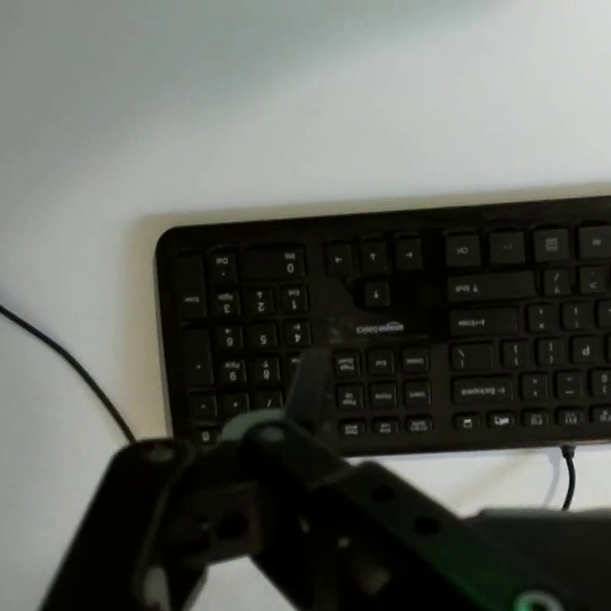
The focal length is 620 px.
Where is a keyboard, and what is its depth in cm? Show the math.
Location: (502, 315)
Edges: (534, 201), (547, 445)
Span in the image = sqrt((547 - 534)^2 + (445 - 201)^2) = 244 px
Physical span ≈ 13.6 cm
Depth = focal length * physical span / span in the image = 620 * 13.6 / 244 = 34.6 cm
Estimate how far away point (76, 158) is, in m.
0.351
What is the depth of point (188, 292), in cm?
34.5
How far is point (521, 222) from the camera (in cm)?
33.7
